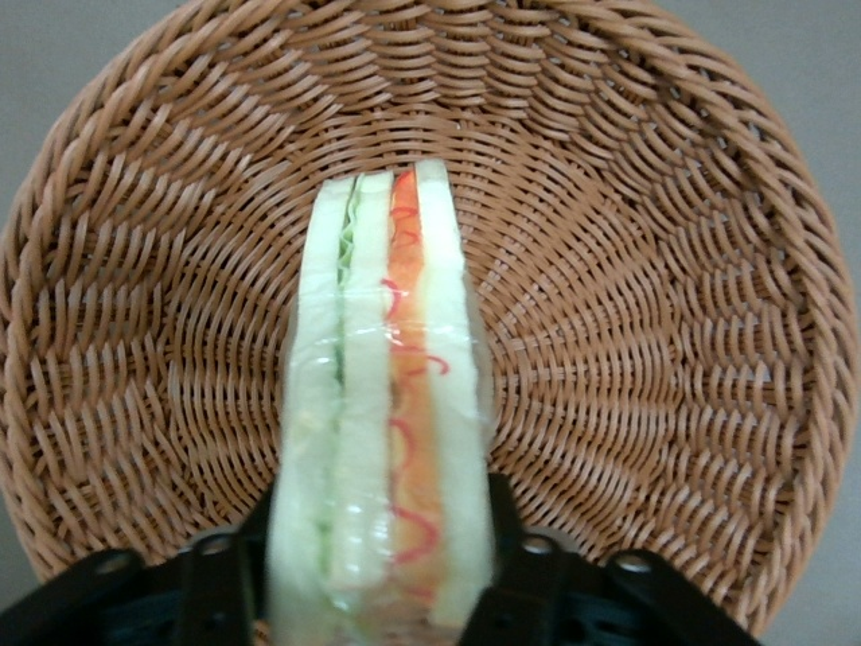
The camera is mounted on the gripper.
Question: Quick one: fingertip distance to the sandwich seen at (x=382, y=404)?
Answer: 1.9 inches.

